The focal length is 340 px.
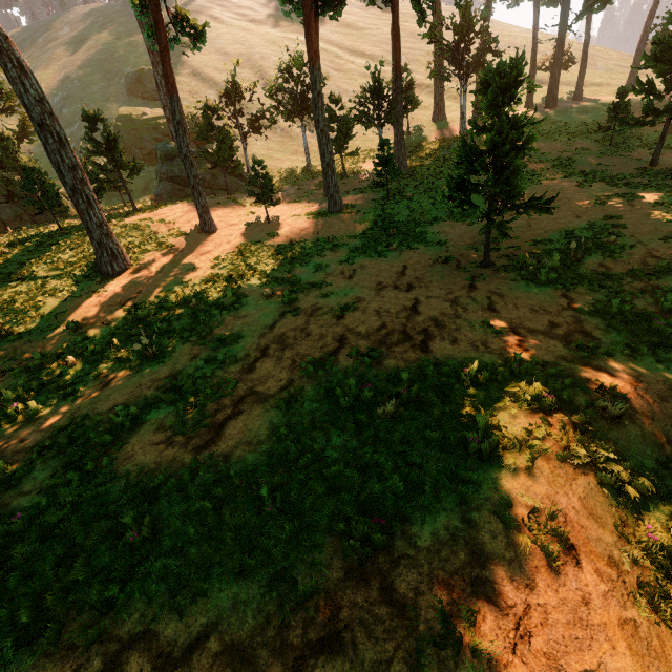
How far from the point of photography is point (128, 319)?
11.8m

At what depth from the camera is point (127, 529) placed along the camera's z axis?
16.3ft

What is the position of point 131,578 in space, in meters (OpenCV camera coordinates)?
(-2.70, 3.20, 4.45)

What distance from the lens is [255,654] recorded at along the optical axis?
3564 mm

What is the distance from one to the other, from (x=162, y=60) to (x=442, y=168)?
61.1ft

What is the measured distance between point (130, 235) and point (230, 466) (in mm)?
16671

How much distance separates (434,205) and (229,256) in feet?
43.2

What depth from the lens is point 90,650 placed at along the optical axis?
3863mm

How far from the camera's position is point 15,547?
17.0 ft

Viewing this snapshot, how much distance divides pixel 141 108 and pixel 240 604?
45870 millimetres

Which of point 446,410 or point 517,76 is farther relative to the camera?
point 517,76

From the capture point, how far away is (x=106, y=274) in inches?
577

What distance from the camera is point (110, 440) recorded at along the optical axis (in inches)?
269

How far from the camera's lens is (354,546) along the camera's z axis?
412cm

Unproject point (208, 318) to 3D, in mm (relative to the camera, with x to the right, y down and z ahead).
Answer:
(-4257, -578, 11211)

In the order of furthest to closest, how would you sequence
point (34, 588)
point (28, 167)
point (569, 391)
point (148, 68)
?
1. point (148, 68)
2. point (28, 167)
3. point (569, 391)
4. point (34, 588)

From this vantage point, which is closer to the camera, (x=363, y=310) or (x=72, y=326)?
(x=363, y=310)

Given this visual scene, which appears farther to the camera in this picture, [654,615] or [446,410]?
[446,410]

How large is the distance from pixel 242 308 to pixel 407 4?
86693 mm

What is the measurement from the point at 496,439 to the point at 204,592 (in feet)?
14.3

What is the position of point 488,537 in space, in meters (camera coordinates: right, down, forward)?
(1.86, 2.44, 4.08)

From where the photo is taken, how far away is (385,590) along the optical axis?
3816 millimetres

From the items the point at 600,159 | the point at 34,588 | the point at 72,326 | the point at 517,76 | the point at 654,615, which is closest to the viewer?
the point at 654,615
